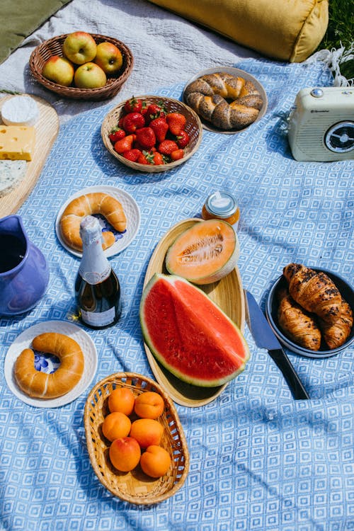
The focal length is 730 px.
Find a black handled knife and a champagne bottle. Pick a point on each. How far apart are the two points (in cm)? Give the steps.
Black handled knife: at (272, 346), depth ≈ 139.4 cm
Champagne bottle: at (96, 280), depth ≈ 132.3 cm
Gap in the image plane ≈ 35.2 cm
Depth gap = 139.4 − 132.3 = 7.1 cm
Straight-line distance = √(gap in the image plane² + depth gap²) = √(35.2² + 7.1²) = 35.9 cm
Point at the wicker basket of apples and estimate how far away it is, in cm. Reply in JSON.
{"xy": [82, 65], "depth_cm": 185.7}
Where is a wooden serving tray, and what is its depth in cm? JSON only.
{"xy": [219, 296], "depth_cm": 146.7}
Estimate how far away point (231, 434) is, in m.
1.338
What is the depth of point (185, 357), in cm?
135.4
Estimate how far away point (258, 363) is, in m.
1.407
